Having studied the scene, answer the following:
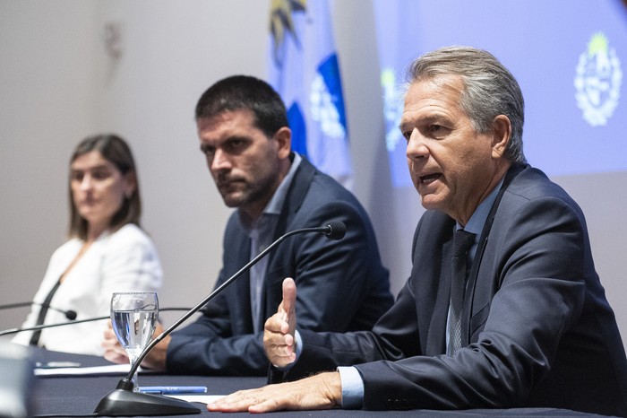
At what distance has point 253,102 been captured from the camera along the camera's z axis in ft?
21.5

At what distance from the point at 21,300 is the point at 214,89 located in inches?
262

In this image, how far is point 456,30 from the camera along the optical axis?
6816 millimetres

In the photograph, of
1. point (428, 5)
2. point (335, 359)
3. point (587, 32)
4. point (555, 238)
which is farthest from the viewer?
point (428, 5)

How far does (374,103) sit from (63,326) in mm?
1614

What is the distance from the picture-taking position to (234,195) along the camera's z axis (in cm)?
641

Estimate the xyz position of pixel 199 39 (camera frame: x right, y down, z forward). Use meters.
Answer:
(-0.66, -0.98, 10.90)

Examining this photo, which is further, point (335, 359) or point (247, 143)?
point (247, 143)

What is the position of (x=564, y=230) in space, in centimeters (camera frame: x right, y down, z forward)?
(51, 4, 386)

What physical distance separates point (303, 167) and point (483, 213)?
2121 mm

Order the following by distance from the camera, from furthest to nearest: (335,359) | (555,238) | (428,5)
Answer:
1. (428,5)
2. (335,359)
3. (555,238)

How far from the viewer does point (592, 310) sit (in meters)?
3.99

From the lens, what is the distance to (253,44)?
9.87 meters

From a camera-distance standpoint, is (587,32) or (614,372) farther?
(587,32)

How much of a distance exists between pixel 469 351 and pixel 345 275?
2321 mm

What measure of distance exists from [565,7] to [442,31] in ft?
4.21

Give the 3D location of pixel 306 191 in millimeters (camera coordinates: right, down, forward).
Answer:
(-22, -58, 6254)

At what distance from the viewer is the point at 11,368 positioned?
1599 mm

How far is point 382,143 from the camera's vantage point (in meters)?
7.75

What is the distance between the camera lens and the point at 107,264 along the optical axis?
8.05 meters

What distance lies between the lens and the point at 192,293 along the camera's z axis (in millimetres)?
11102

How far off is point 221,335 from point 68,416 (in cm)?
341

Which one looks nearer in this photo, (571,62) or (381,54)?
(571,62)
